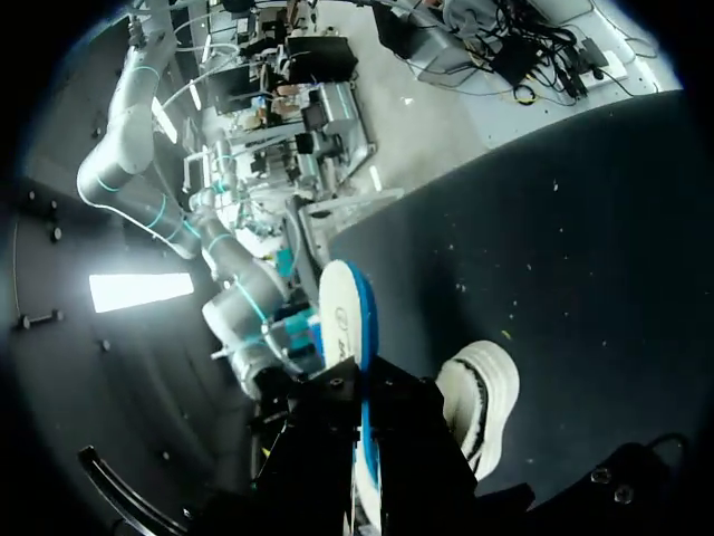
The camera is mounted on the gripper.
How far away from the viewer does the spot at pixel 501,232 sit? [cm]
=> 16.4
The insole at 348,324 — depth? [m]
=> 0.115
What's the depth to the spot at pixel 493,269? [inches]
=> 7.2
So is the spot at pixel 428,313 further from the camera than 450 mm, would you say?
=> no
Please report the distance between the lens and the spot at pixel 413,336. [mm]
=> 367
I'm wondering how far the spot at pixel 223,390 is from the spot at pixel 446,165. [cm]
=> 589.8
